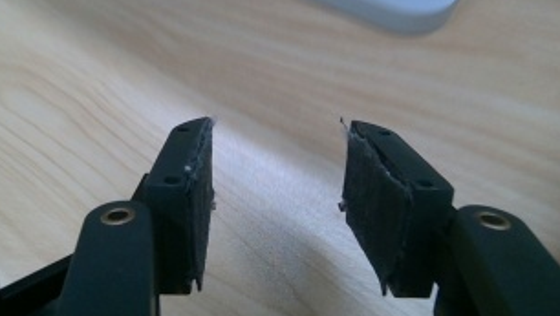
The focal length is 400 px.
Please tell me the depth of the surface at (372, 154) as seen from the camera.
A) 16.8 cm
B) 9.2 cm
Answer:
B)
What's nearer the camera in this picture, the surface at (295, 61) or the surface at (474, 196)?
A) the surface at (474, 196)
B) the surface at (295, 61)
Answer:
A)
How far away does the surface at (141, 6) sit from the point where this was shot?
A) 34.4 cm
B) 64.6 cm
C) 18.3 cm
D) 121.4 cm
Answer:
C)
How far off is the surface at (396, 276) from whoever took this picture?
A) 8.3 cm
B) 26.0 cm
C) 14.7 cm
D) 4.7 cm
Answer:
A)
Quick sanity check: the surface at (555, 103) more than 9 cm out from the camera?
A) No
B) Yes
Answer:
B)
What distance is the surface at (507, 240) from the camera at?
A) 11.7 cm
B) 4.1 cm
C) 6.9 cm
D) 19.9 cm
Answer:
C)
